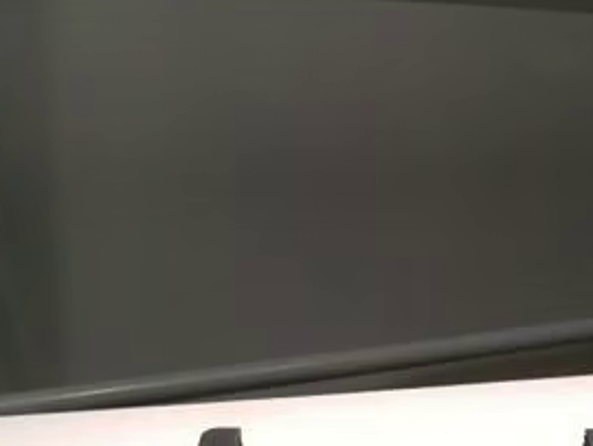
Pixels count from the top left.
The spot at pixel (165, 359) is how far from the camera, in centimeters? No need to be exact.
93 cm
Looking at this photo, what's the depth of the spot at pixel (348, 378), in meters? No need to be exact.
0.80 m
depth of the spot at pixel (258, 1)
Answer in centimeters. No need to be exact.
85 cm
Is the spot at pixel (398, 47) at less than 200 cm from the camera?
yes
